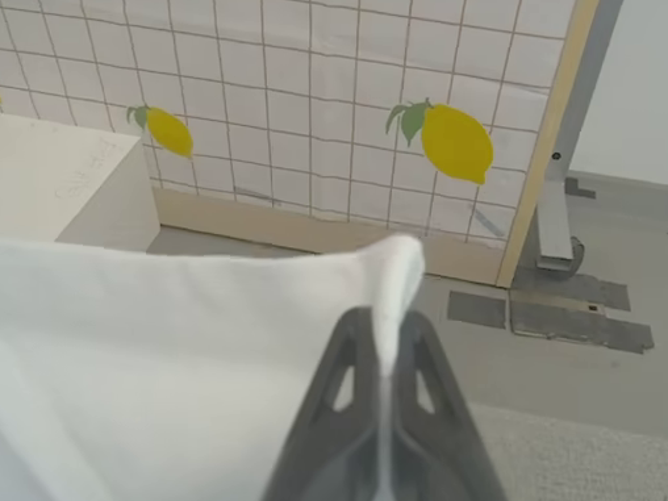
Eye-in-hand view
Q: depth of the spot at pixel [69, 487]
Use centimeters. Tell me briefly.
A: Depth: 18.0 centimetres.
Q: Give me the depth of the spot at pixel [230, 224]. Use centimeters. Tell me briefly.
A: It's roughly 85.1 centimetres from the lens.
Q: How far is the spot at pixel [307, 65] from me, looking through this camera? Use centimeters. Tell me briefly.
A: 67.7 centimetres.
